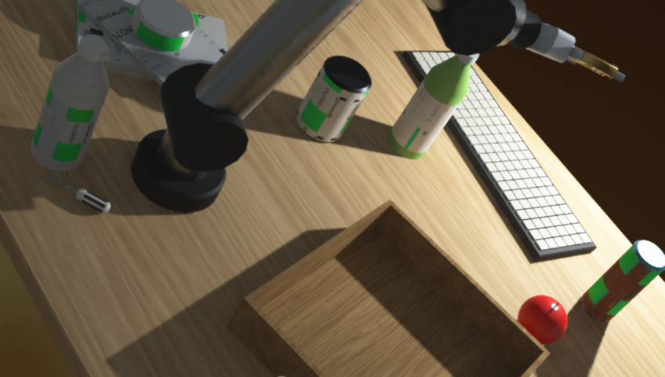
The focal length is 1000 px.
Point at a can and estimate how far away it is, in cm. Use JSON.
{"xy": [163, 24], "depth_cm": 136.8}
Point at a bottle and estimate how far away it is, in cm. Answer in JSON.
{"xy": [431, 106], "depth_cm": 143.4}
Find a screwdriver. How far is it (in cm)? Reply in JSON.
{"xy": [87, 197], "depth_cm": 117.7}
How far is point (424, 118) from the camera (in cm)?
145.1
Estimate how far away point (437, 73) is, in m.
1.417
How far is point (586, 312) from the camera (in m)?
1.442
